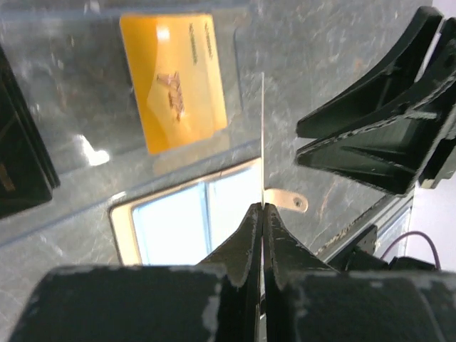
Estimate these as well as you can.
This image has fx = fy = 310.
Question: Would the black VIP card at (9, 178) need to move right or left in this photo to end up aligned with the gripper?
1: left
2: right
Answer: 2

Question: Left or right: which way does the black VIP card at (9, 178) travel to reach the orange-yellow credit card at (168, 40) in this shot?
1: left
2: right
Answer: 2

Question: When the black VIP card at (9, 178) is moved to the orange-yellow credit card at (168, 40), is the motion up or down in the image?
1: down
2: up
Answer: 2

